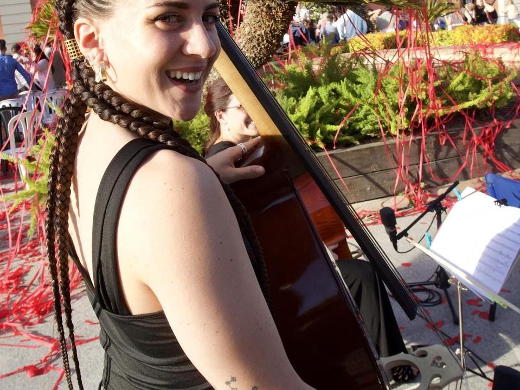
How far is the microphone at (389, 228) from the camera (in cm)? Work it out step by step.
Edge pixels: (386, 206), (396, 251)
Actual size parallel to the image plane ≈ 26.0 cm
Size in the image = √((396 - 386)² + (251 - 206)²) = 46 px
Focal length ≈ 570 px
Distance = focal length × actual size / size in the image = 570 × 26.0 / 46 = 322.2 cm
